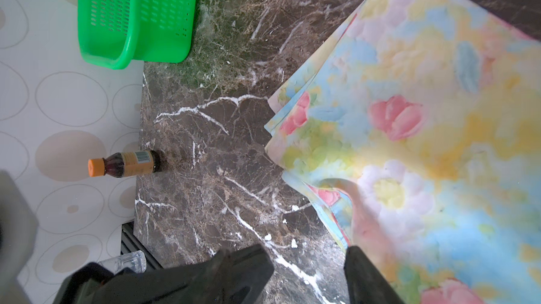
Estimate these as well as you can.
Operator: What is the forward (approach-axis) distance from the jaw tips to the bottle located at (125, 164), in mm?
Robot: 250 millimeters
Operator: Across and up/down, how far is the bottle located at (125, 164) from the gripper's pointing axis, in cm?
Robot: 29.2 centimeters to the left, then 10.8 centimeters down
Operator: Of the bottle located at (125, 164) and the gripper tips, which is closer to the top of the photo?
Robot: the bottle located at (125, 164)
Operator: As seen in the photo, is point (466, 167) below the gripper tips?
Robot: no
